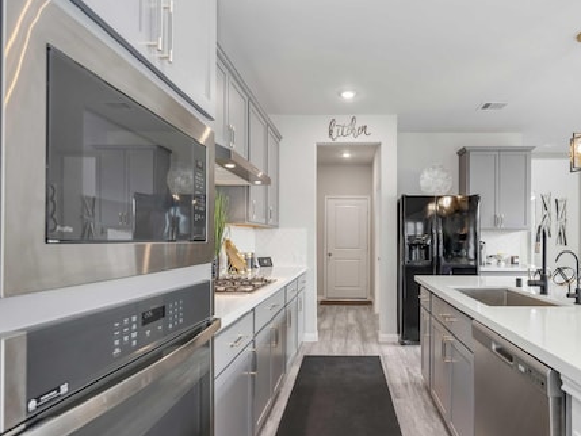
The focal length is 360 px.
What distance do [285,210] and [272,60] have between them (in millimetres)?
1721

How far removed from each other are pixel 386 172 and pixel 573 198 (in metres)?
3.76

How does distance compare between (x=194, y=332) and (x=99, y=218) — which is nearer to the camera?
(x=99, y=218)

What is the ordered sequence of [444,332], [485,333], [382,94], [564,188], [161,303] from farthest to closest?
1. [564,188]
2. [382,94]
3. [444,332]
4. [485,333]
5. [161,303]

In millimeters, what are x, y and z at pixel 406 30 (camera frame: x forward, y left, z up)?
(2552, -836, 1319)

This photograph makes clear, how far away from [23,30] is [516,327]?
1.37 m

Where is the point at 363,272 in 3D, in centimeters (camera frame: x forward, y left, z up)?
(679, -143, -106)

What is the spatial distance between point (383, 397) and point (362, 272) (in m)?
4.34

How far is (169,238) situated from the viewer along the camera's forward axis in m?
0.94

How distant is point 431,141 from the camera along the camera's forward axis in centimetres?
485

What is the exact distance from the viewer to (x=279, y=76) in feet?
11.3

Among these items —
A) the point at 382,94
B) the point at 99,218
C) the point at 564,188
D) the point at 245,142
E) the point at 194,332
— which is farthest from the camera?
the point at 564,188

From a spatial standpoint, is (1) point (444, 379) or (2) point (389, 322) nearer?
(1) point (444, 379)

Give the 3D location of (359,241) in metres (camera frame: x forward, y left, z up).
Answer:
(6.83, -1.35, -0.47)

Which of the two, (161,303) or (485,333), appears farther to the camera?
(485,333)

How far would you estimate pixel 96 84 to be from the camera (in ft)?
2.35

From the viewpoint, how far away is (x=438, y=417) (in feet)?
7.10

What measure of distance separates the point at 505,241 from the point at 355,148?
2520mm

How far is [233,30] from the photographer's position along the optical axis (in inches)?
109

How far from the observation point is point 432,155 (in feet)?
15.9

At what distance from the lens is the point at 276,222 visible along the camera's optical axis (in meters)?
4.25

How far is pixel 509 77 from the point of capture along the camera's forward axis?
315 cm

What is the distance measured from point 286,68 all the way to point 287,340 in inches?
91.3
